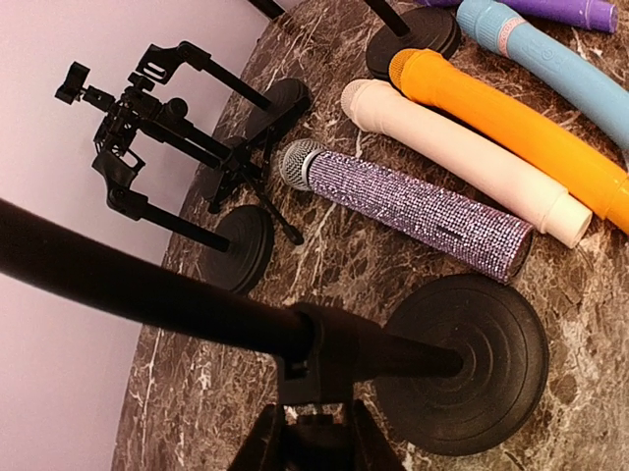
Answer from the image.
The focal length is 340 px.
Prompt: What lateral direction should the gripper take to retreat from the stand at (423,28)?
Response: left

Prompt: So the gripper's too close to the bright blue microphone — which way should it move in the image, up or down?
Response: down

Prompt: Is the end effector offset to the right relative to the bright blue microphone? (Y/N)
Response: N

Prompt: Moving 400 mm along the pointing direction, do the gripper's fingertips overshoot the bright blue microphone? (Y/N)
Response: Y

